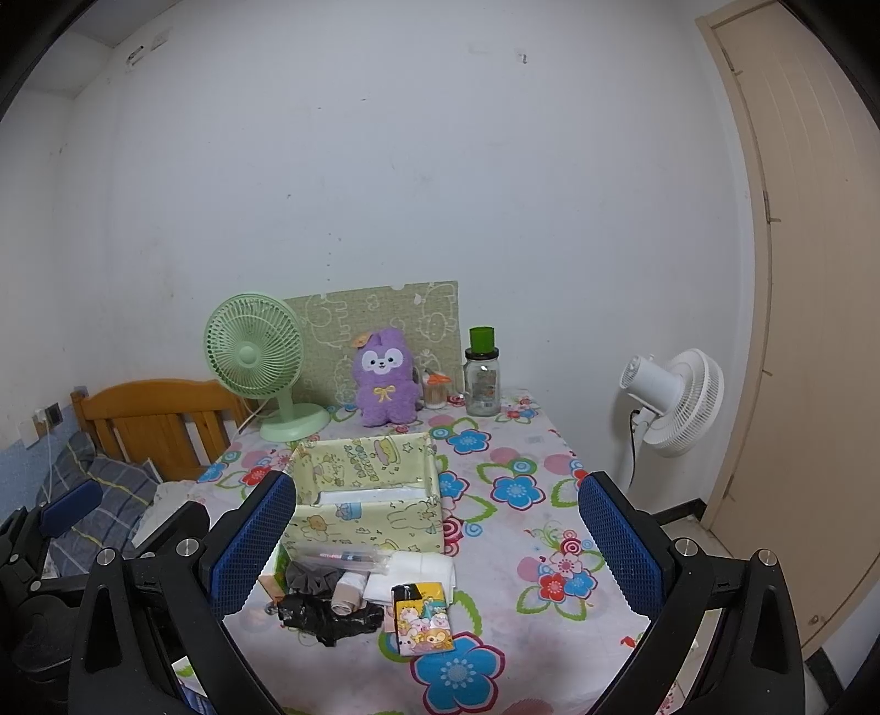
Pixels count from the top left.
Query: Poking the white fan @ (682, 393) so it drifts toward the purple plush toy: left or right side, as the camera sees it?
Result: right
Query: To slide the green lid toward the white fan, which way do I push it, right or left, from the camera's view?
Result: right
